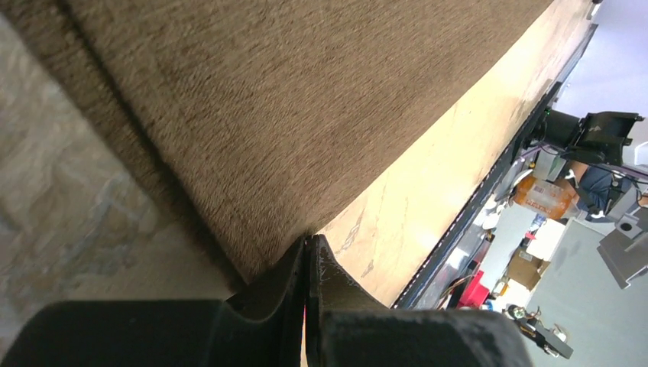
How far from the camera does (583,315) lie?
259.3cm

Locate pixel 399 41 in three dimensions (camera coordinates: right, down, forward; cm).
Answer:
(2.8, -5.8, 13.0)

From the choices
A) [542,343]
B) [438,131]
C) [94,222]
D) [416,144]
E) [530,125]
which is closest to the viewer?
[94,222]

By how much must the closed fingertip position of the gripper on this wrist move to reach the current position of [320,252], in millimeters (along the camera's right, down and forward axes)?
(5, 0, -25)

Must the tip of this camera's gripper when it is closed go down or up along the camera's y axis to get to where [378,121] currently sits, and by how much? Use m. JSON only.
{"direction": "up", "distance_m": 0.054}

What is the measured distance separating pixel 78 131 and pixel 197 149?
2.5cm

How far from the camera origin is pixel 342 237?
18.4 cm

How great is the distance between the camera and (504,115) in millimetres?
400

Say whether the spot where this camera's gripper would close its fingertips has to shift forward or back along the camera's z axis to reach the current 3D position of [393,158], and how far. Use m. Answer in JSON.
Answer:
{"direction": "forward", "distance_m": 0.031}

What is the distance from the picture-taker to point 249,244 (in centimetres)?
11.6

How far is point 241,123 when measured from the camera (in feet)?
0.292

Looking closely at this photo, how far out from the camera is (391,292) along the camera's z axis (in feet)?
1.219

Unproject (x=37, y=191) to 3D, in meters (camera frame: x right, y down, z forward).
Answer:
(-0.055, 0.001, 0.061)

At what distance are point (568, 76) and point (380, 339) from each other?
2.965 ft

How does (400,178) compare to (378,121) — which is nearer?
(378,121)

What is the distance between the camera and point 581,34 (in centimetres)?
61.7

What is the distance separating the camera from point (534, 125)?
1.982 feet

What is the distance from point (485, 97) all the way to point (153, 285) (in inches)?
11.48

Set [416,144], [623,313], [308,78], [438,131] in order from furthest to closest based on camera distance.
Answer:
[623,313]
[438,131]
[416,144]
[308,78]

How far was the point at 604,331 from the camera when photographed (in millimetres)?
2504

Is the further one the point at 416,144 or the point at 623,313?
the point at 623,313

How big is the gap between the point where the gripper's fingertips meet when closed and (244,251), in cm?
3.9

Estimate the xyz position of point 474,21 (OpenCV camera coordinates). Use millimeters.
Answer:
(80, -91, 179)

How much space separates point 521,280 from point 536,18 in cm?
301.3

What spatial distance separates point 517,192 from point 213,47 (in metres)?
1.165

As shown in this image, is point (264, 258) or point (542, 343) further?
point (542, 343)

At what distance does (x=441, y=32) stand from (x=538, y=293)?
325.0 centimetres
